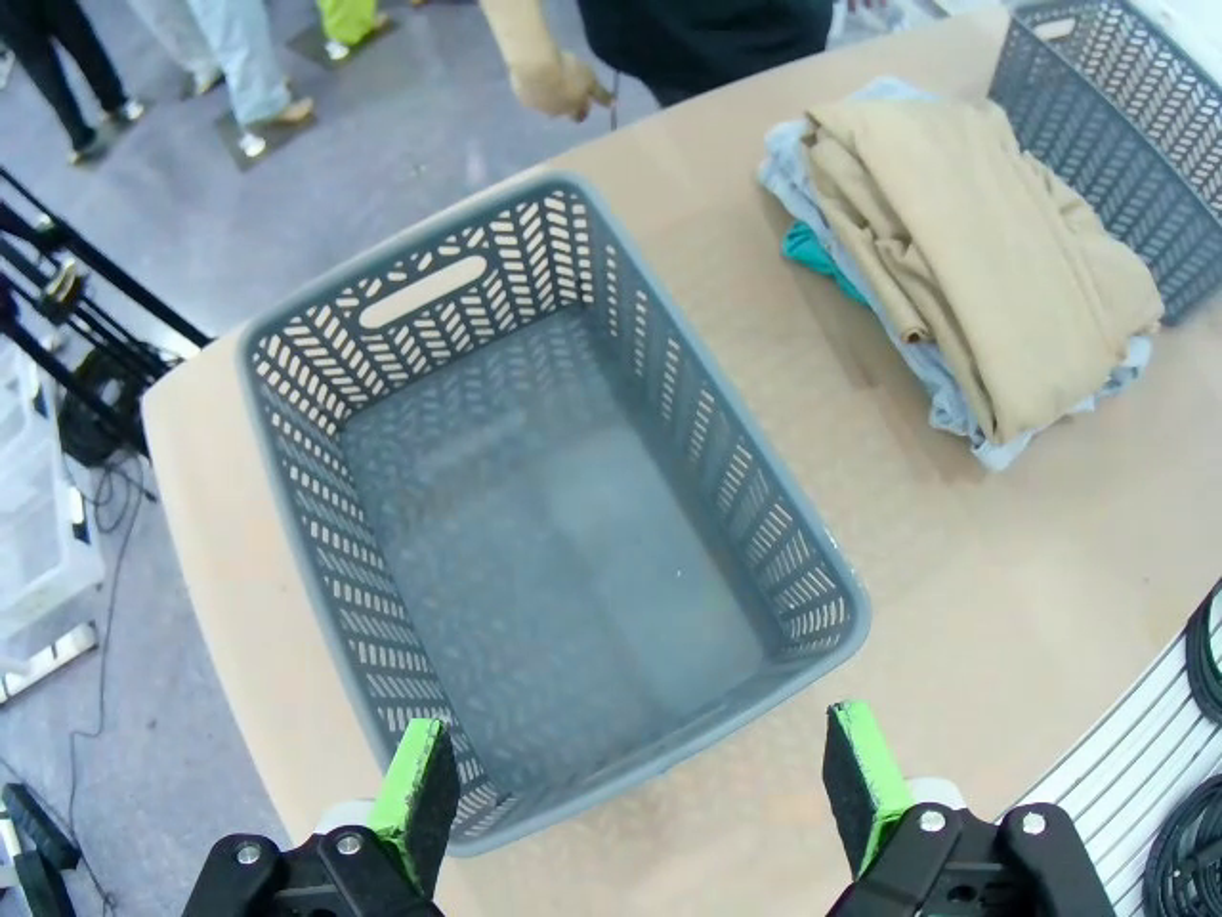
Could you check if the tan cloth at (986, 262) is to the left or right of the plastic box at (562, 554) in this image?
right
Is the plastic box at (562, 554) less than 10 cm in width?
no
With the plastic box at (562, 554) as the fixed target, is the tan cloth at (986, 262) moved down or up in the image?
down
